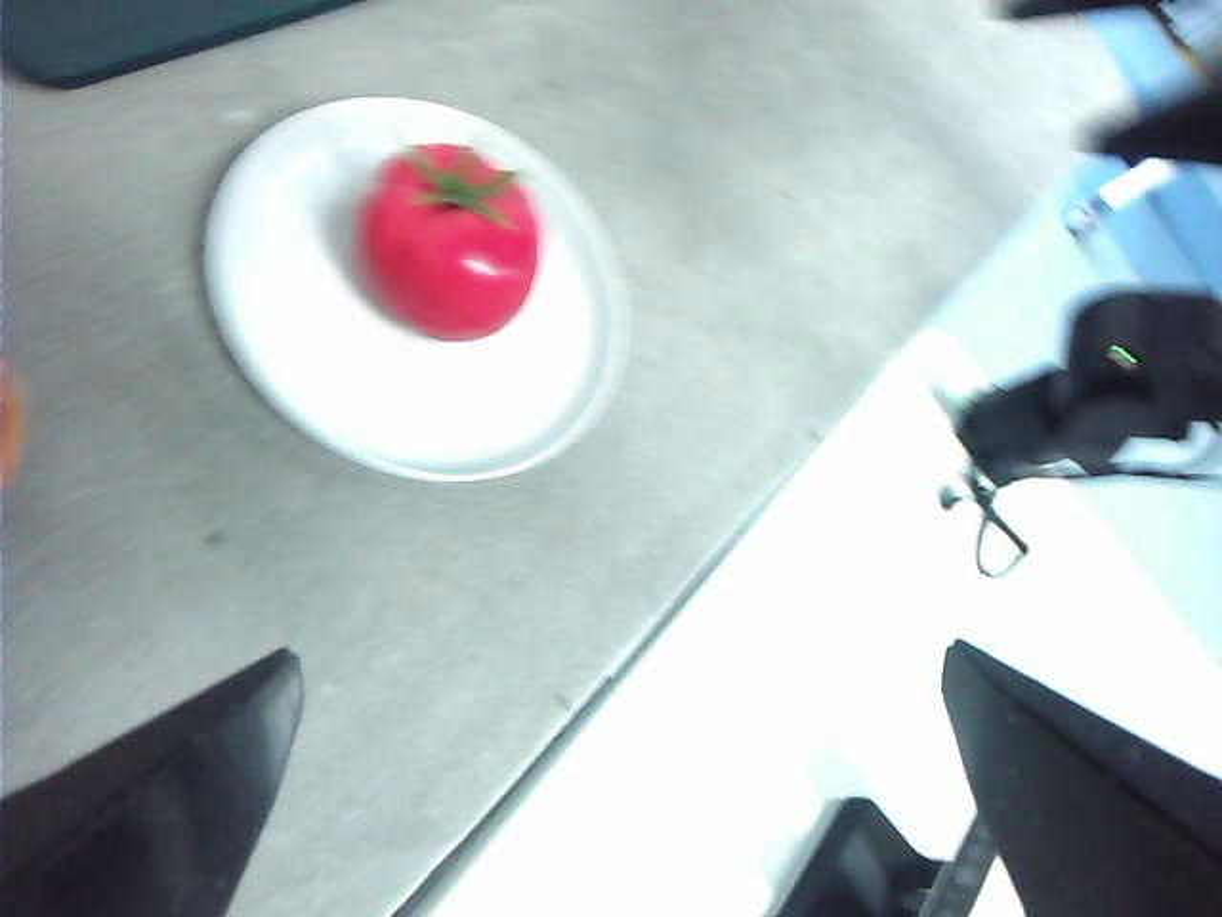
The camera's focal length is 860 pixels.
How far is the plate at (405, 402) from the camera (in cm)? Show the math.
Actual size ≈ 19.5 cm
Edges: (218, 190), (613, 387)
Size in the image = √((613 − 218)² + (387 − 190)²) = 441 px
Distance = focal length × actual size / size in the image = 860 × 19.5 / 441 = 38.0 cm
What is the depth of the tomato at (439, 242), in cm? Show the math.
Actual size ≈ 7.5 cm
Edges: (359, 242), (537, 242)
Size in the image = 537 − 359 = 178 px
Distance = focal length × actual size / size in the image = 860 × 7.5 / 178 = 36.2 cm
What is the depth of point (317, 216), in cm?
39.3
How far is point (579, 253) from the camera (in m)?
0.453
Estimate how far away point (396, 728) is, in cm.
34.9
